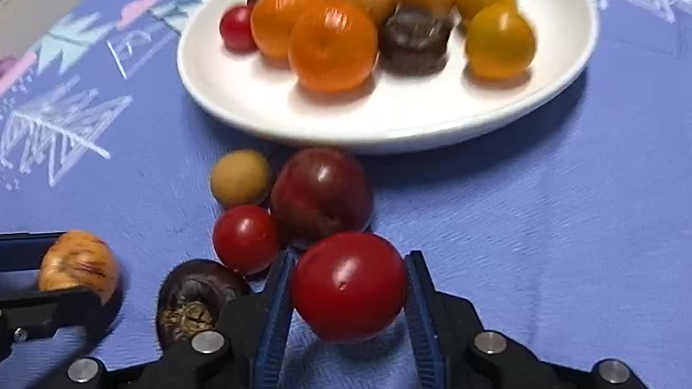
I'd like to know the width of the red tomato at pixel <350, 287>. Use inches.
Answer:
I'd put it at 1.3 in.
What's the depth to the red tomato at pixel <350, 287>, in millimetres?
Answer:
104 mm or so.
